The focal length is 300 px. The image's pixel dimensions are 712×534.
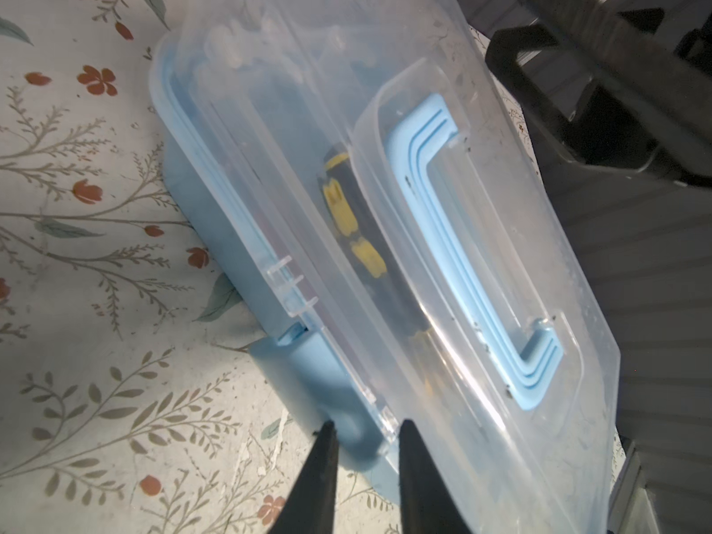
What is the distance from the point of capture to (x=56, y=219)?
0.479 ft

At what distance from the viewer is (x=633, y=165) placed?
0.118m

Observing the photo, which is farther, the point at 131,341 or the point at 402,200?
the point at 131,341

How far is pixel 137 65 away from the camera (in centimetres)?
18.1

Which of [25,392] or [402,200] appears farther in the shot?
[25,392]

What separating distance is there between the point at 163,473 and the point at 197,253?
10.4cm

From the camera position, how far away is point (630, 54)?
0.079 metres

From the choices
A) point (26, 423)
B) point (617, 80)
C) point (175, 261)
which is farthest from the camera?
point (175, 261)

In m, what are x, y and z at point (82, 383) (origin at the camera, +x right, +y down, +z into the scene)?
(-0.121, 0.048, 0.139)

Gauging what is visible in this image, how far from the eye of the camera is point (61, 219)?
147 mm

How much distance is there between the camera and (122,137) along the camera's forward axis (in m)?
0.168

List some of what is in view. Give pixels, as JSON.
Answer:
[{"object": "yellow-and-black grip", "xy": [346, 221]}, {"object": "blue latch", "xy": [310, 370]}]

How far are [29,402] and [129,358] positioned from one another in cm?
3.4

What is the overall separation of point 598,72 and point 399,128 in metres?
0.059

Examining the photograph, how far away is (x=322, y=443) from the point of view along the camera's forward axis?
0.082 metres

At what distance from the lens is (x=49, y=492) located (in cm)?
12.6

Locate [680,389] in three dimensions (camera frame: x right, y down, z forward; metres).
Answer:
(0.527, 0.185, 0.462)

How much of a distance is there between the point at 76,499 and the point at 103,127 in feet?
0.537
